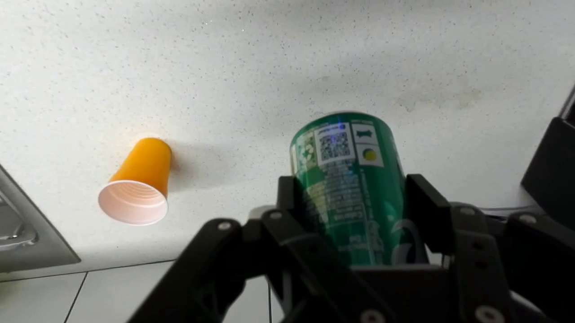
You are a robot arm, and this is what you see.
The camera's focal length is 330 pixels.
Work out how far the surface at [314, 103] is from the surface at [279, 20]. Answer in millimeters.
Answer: 135 mm
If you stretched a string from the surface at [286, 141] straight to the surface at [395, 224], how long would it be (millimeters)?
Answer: 422 mm
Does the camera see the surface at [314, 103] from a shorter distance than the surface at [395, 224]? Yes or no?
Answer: no
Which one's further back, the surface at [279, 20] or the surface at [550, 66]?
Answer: the surface at [550, 66]
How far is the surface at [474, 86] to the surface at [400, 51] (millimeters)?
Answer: 143 mm
